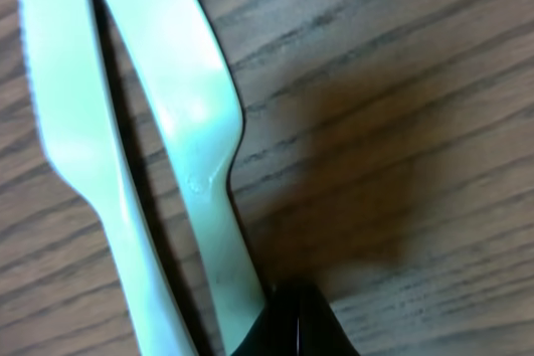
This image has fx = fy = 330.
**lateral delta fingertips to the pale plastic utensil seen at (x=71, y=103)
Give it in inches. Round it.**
Left by 2 in.

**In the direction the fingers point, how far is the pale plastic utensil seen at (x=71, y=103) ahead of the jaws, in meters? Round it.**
Approx. 0.01 m.

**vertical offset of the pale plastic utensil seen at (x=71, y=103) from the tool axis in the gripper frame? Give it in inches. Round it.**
Up by 2 in.

